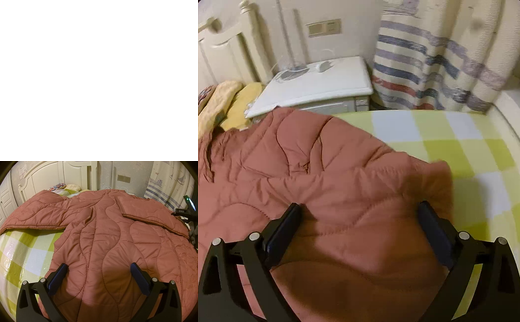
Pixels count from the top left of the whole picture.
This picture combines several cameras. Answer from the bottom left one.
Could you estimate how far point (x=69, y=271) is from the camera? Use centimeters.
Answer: Around 11.1 cm.
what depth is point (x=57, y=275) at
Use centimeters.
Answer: Estimated at 8.2 cm.
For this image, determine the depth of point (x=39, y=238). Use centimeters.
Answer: 16.8 cm or so.
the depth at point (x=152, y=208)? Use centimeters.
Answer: Somewhere near 18.0 cm.
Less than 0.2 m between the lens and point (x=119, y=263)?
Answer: Yes
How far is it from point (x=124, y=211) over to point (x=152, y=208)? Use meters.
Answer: Just about 0.111 m.
